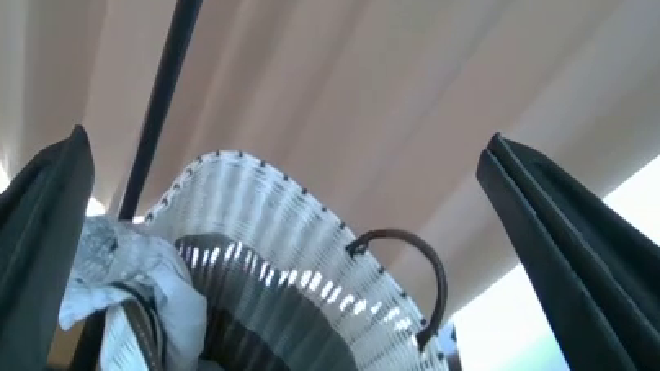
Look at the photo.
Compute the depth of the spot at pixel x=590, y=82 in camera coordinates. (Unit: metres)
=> 0.860 m
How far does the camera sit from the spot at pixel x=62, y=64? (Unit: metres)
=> 0.810 m
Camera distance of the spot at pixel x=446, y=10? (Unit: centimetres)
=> 81.0 cm
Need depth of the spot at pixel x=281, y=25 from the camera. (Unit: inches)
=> 31.8 in
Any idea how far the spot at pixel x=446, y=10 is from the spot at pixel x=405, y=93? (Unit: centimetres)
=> 15.4 cm
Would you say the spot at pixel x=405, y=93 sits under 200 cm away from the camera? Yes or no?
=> yes
